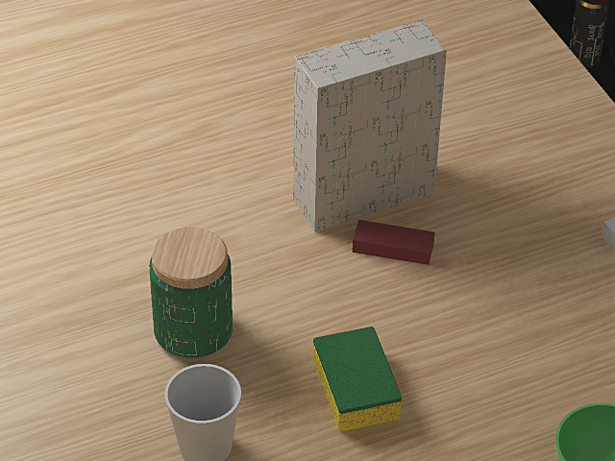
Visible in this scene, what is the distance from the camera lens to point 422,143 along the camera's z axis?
2.087 meters

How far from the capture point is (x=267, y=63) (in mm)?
2324

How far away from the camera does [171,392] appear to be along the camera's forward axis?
1.839 meters

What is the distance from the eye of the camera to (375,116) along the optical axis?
2021 millimetres

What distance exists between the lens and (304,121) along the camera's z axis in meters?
2.025

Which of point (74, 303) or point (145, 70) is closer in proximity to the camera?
point (74, 303)

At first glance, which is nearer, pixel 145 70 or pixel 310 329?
pixel 310 329

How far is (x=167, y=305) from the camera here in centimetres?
191.4

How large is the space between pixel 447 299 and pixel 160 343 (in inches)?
12.94

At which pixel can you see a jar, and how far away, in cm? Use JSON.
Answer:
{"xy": [191, 292], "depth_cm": 189.3}

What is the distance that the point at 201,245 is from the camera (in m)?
1.917

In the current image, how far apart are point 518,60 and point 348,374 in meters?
0.610

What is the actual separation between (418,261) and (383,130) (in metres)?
0.159

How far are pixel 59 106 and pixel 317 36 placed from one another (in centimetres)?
35.5

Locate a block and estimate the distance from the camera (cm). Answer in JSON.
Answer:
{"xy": [393, 242], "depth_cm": 207.1}

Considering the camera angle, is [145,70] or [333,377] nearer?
[333,377]

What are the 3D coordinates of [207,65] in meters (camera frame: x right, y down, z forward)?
(-0.129, -0.212, 2.320)

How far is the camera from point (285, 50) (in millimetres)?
2343

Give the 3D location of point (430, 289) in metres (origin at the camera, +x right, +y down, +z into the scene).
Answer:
(0.140, 0.067, 2.048)
